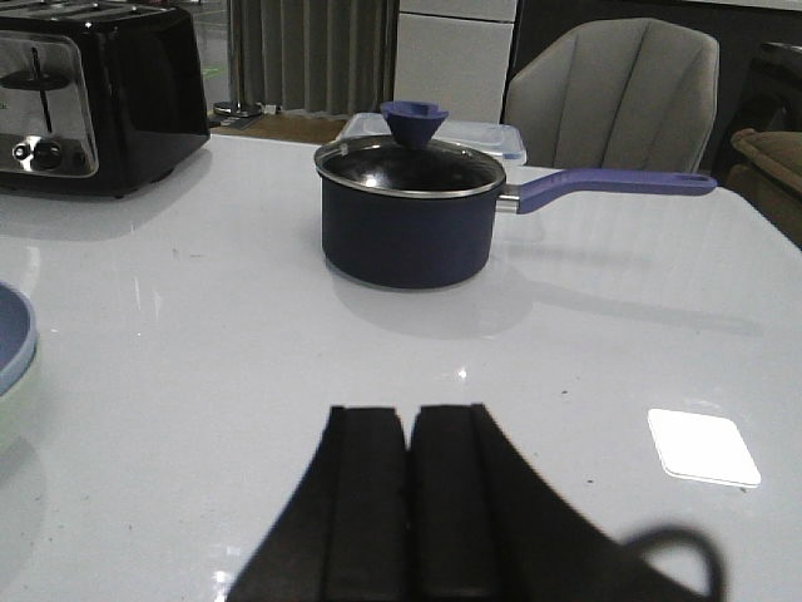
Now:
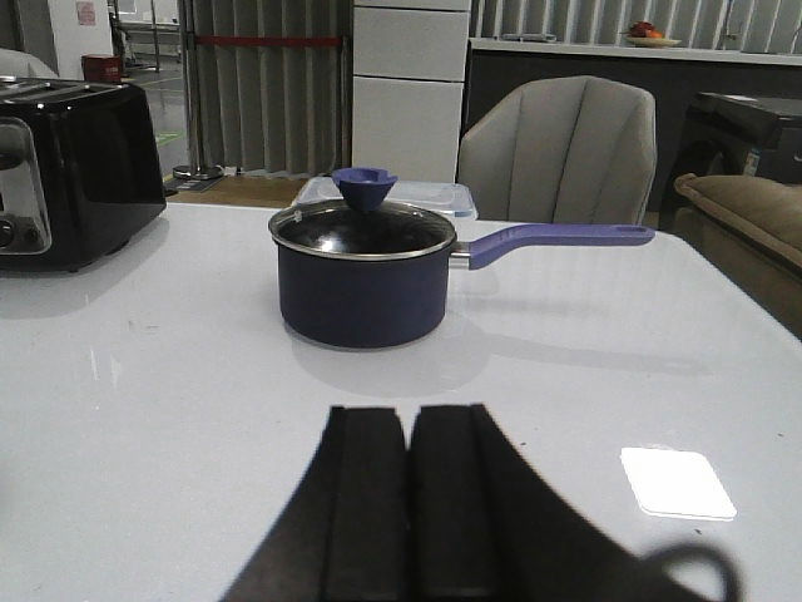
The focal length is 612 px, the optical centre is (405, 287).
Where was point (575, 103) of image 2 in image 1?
[634, 47]
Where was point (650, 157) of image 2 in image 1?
[710, 108]
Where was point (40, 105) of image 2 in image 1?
[88, 24]
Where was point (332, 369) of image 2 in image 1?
[372, 307]
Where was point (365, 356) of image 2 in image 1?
[405, 297]
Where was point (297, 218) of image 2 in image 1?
[343, 152]
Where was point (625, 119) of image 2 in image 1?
[686, 67]
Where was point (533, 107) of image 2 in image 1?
[588, 50]
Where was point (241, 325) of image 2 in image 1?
[282, 259]
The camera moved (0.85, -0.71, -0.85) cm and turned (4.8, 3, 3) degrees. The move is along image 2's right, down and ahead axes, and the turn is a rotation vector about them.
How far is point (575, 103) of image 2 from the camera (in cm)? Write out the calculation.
Same point in image 1: (634, 47)
Lens distortion: small
Corrected for the turn = (634, 47) rotated by (-4.8, -3, -3) degrees = (581, 98)
Shift in x = 581 - 575 = 6 px, too small to triangulate
Depth by eye ~ 152.3 cm
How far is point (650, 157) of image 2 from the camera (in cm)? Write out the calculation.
Same point in image 1: (710, 108)
Lens distortion: small
Corrected for the turn = (710, 108) rotated by (-4.8, -3, -3) degrees = (657, 152)
Shift in x = 657 - 650 = 7 px, too small to triangulate
Depth by eye ~ 134.2 cm
